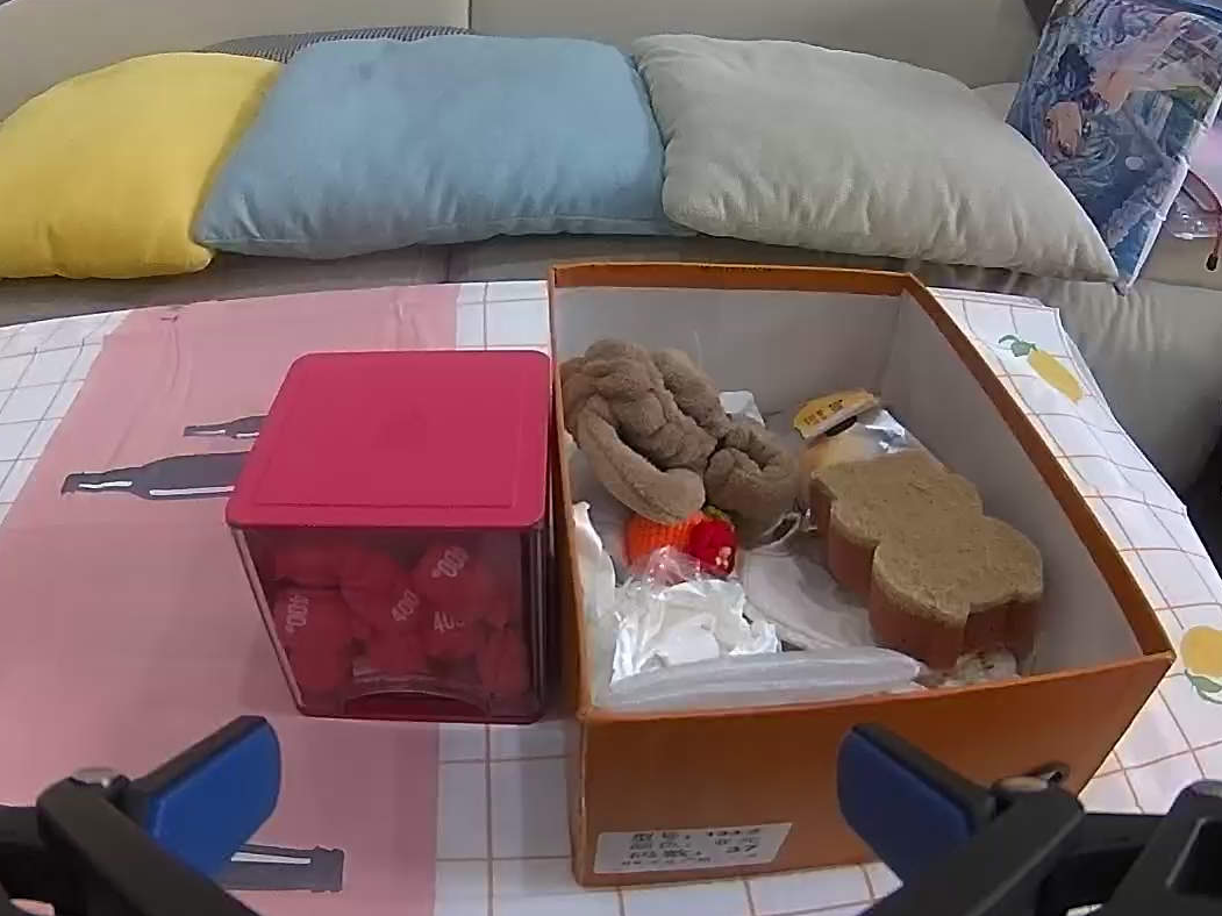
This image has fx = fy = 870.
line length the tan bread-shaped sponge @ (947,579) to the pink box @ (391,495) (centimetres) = 21.9
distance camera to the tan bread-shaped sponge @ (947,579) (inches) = 12.8
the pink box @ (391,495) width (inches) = 4.6
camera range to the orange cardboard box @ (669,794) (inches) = 10.5
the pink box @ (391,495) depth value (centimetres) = 31.1
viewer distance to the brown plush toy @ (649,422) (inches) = 15.2
